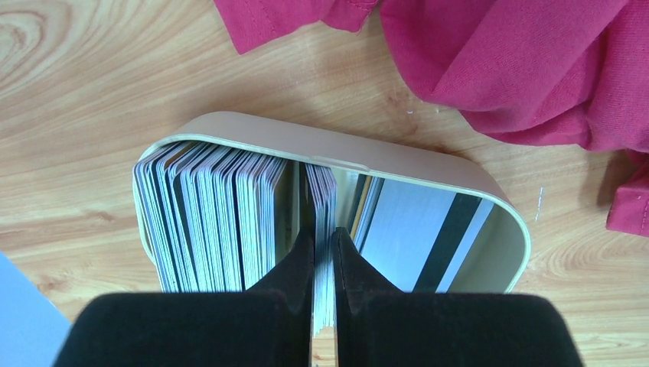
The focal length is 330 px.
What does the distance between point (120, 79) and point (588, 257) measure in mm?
288

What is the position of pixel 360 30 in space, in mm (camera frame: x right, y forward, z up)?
(13, 144, 68)

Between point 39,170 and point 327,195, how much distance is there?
0.21 m

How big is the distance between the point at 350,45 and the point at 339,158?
0.06m

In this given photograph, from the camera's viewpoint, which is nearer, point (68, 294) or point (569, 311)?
point (569, 311)

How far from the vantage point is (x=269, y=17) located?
0.479 feet

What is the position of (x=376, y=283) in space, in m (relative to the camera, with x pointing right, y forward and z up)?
(0.012, 0.083, -0.024)

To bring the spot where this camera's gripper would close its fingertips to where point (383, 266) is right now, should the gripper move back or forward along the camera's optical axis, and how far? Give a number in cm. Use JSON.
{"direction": "forward", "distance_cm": 3.3}

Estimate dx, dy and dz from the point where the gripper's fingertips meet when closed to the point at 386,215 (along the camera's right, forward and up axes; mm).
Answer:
(30, 22, 4)

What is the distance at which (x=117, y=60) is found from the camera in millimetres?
171

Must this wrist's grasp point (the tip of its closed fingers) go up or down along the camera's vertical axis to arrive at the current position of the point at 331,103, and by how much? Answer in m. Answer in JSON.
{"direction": "up", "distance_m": 0.061}

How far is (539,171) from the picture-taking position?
0.570 feet

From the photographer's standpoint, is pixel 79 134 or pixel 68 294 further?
pixel 68 294

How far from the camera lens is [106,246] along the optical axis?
0.798 feet

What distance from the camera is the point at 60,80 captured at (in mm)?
180

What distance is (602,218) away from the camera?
0.18 m

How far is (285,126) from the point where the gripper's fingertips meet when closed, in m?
0.06

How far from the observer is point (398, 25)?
5.15 inches

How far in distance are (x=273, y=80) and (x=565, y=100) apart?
0.407 ft

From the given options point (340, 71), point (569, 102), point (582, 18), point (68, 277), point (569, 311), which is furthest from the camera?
point (68, 277)

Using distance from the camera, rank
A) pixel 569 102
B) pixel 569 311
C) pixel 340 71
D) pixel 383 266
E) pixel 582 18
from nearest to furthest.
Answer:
pixel 582 18, pixel 569 102, pixel 340 71, pixel 383 266, pixel 569 311

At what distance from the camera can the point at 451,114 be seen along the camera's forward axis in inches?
6.47

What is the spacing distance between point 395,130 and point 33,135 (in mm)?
219

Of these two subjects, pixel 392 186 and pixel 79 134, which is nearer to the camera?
pixel 392 186

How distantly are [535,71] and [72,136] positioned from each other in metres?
0.24

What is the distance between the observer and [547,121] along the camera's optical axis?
4.67 inches

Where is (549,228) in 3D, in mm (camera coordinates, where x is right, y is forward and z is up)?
(128, 190, -24)
